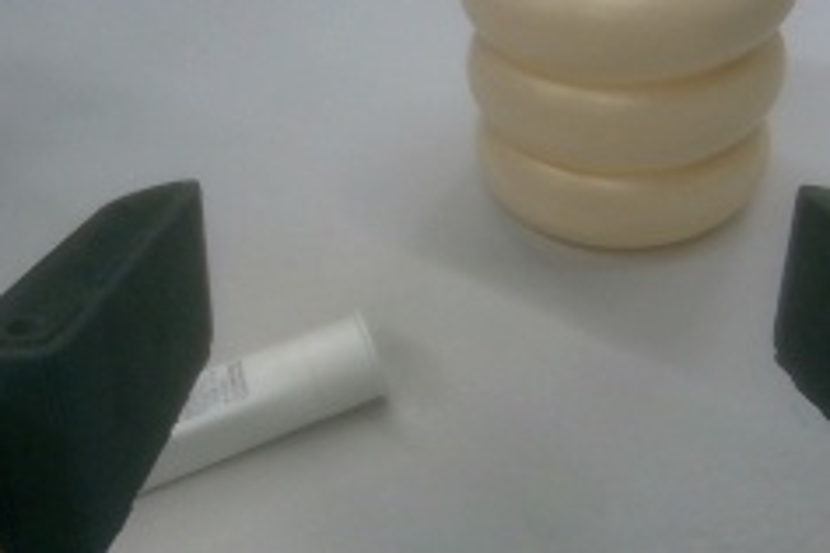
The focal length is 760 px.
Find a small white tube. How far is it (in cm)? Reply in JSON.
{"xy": [313, 376], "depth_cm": 20.8}
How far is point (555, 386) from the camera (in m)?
0.222
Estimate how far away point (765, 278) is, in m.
0.245
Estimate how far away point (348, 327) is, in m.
0.215
